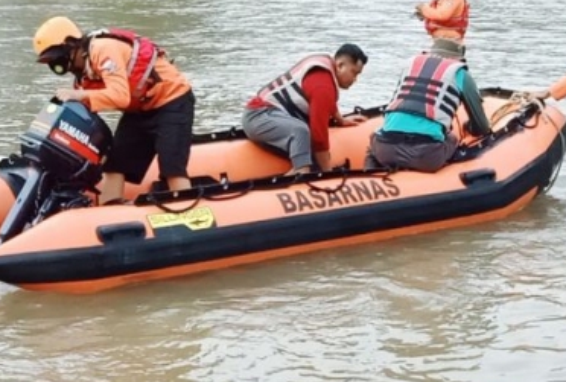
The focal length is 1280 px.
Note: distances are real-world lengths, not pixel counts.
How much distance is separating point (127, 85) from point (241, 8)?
1121 cm

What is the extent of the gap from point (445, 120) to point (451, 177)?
0.31 metres

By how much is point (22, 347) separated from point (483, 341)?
1894mm

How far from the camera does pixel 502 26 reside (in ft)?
48.2

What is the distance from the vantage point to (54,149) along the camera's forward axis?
6162 millimetres

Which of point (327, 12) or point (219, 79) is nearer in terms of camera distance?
point (219, 79)

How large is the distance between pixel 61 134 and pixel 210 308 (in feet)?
3.75

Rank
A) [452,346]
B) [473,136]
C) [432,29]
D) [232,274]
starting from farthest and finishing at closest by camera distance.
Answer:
[432,29] → [473,136] → [232,274] → [452,346]

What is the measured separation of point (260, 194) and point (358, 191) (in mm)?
535

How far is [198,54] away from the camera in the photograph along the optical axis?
43.5 feet

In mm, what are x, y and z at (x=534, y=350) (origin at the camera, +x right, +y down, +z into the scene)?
(1008, 640, 5113)

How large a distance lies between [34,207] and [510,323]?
2409mm

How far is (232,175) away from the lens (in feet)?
23.2

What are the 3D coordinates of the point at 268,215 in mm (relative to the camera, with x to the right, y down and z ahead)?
(-71, 120, 6321)

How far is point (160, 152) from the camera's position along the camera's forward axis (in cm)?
653

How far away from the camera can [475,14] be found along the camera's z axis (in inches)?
628

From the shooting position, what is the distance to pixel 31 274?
5740mm

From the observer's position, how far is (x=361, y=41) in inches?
543

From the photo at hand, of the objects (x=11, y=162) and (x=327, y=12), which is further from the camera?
(x=327, y=12)

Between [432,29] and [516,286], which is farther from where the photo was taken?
[432,29]

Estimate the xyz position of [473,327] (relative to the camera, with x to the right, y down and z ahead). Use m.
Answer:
(0.81, 0.58, 5.40)

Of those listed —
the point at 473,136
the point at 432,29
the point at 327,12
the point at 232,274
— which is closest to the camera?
the point at 232,274

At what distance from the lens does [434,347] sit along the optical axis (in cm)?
521
